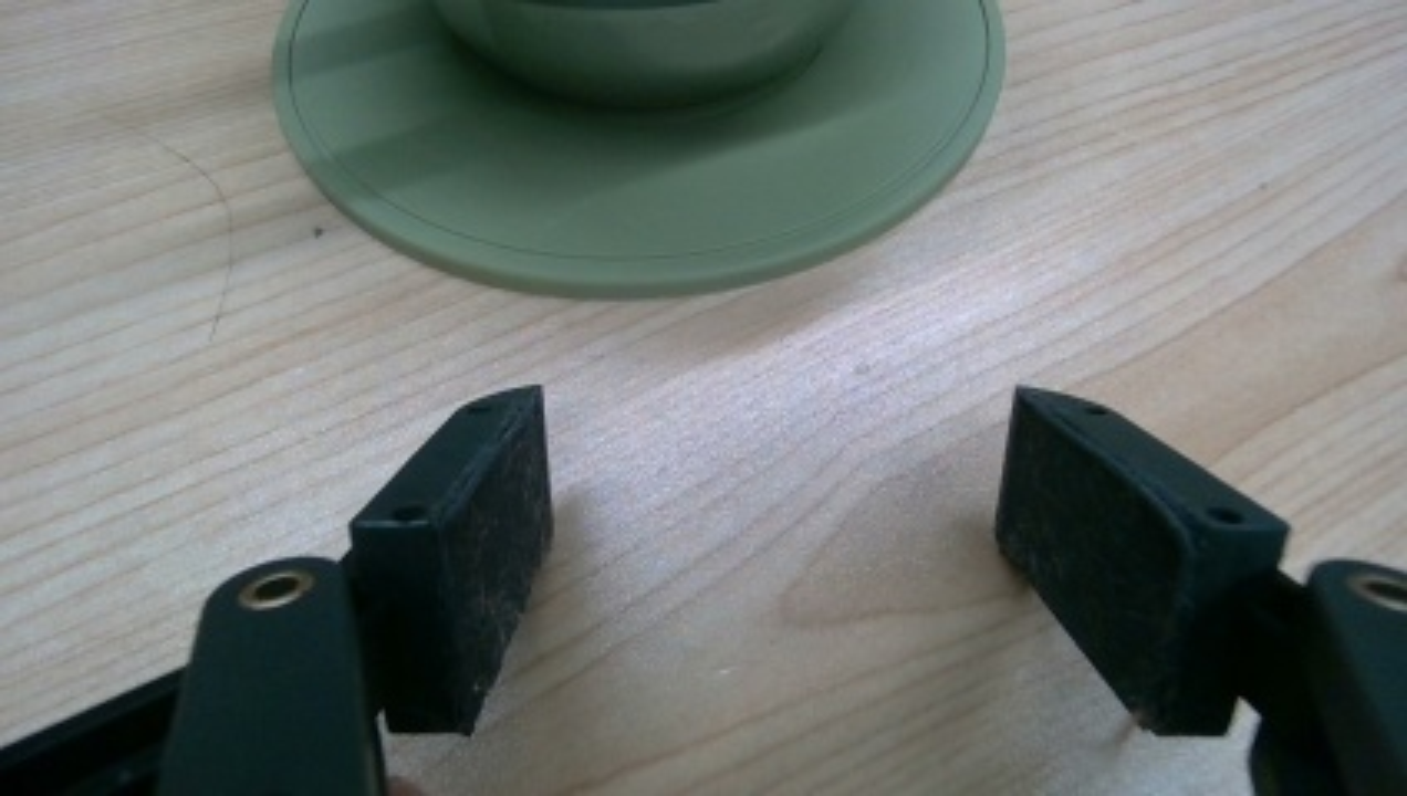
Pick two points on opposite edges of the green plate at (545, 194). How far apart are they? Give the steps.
Physical span ~ 13.3 cm
Edge pixels: (293, 149), (973, 149)
Span in the image = 973 - 293 = 680 px
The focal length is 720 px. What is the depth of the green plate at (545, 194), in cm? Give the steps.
Distance = focal length * physical span / span in the image = 720 * 13.3 / 680 = 14.1 cm
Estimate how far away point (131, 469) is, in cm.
11.0
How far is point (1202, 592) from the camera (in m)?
0.062
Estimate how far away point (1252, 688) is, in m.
0.062
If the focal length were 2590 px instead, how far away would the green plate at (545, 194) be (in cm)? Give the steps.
Distance = focal length * physical span / span in the image = 2590 * 13.3 / 680 = 50.7 cm
